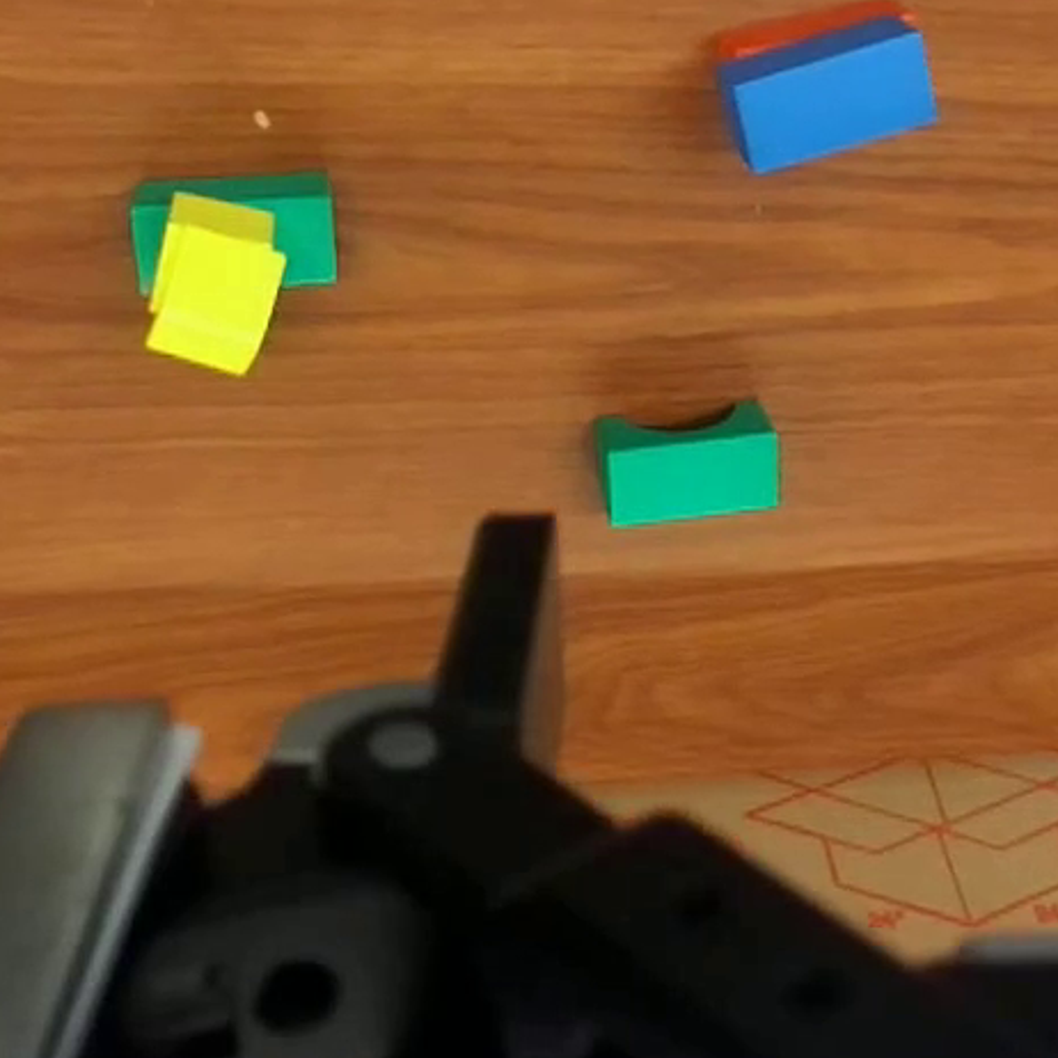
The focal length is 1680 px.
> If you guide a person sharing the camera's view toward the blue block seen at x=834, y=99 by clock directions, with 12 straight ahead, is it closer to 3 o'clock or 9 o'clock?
3 o'clock
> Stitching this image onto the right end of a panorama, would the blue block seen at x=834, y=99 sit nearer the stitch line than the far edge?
no
